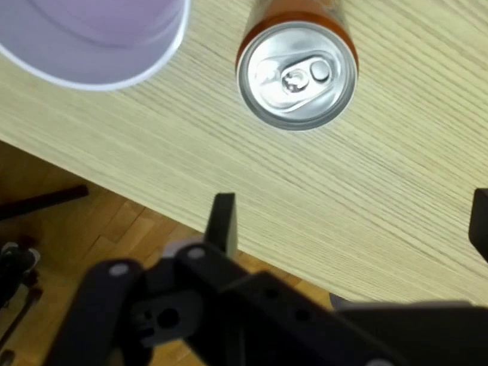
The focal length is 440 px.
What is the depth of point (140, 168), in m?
0.359
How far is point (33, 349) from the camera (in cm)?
185.1
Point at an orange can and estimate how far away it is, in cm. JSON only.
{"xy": [298, 57], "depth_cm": 19.0}
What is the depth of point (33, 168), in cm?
128.4
